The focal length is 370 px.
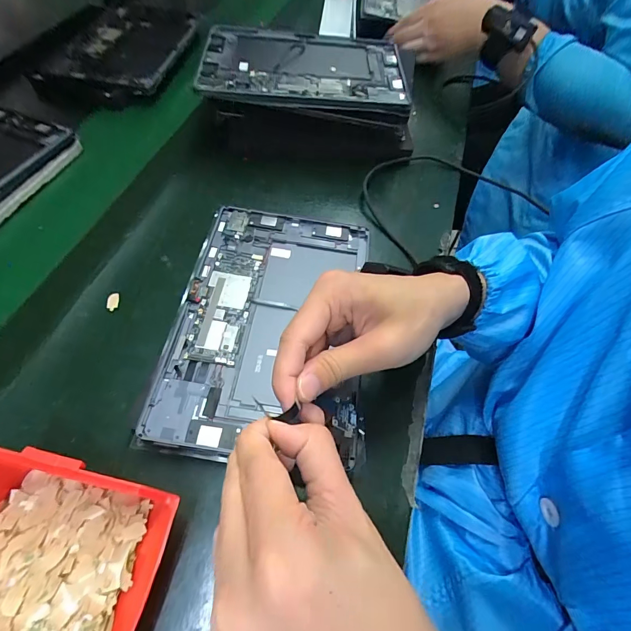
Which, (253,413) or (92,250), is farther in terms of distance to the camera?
(92,250)

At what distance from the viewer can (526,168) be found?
2.219 feet

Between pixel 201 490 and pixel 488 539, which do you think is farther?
pixel 488 539

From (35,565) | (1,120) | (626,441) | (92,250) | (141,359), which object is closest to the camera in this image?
(626,441)

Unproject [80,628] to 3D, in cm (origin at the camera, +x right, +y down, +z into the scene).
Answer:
(-14.4, 19.2, 22.7)

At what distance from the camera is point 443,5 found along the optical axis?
1.707ft

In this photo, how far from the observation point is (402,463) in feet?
1.024

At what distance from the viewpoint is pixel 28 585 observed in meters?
0.234

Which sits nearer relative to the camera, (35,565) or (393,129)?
(35,565)

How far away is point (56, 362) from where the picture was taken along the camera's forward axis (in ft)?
1.071

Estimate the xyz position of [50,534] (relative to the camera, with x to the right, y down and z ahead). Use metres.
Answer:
(-0.181, 0.150, 0.253)

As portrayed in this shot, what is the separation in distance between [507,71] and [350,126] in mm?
264

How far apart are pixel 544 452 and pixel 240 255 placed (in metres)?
0.322

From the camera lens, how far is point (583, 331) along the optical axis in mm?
273

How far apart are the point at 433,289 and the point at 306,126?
1.051 ft

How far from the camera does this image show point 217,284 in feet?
1.178

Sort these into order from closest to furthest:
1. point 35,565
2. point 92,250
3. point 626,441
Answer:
1. point 626,441
2. point 35,565
3. point 92,250

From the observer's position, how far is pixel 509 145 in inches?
26.86

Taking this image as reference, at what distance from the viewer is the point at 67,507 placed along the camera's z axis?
0.266 meters

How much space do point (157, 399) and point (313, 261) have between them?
0.199 meters

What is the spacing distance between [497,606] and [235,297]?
14.48 inches

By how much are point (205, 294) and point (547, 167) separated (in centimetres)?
65.5

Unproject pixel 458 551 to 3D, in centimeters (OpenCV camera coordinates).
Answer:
(13.8, 22.9, 35.9)
